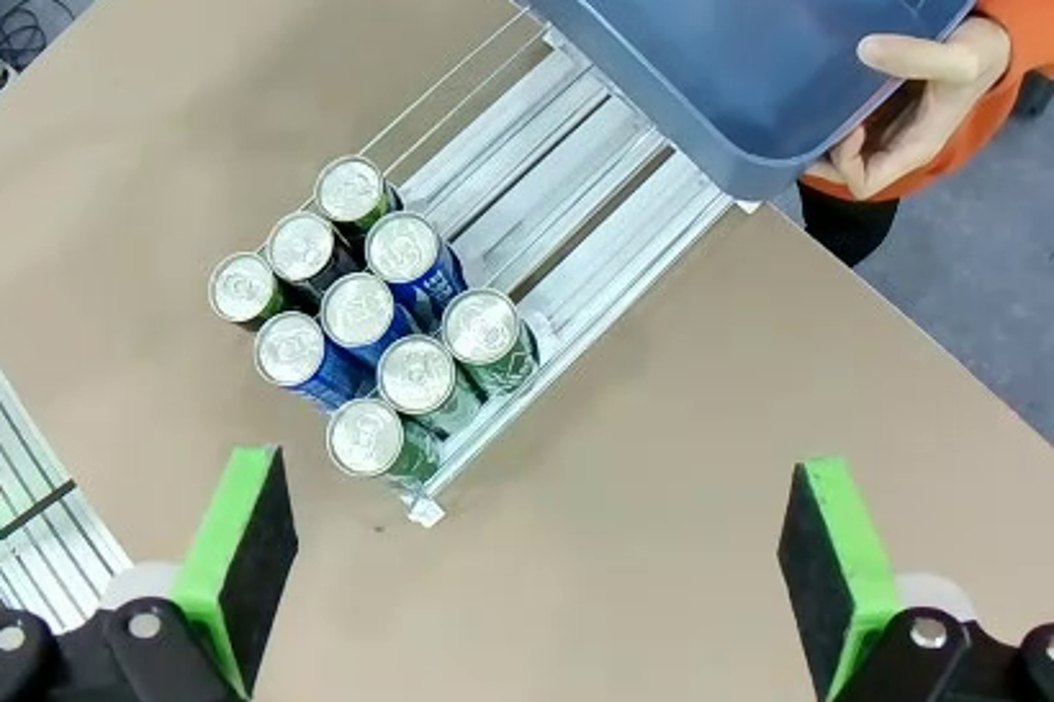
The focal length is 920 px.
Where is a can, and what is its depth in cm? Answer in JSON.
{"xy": [374, 441], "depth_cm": 57.8}
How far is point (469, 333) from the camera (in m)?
0.597
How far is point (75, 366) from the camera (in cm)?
77.9
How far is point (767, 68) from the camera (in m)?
0.572
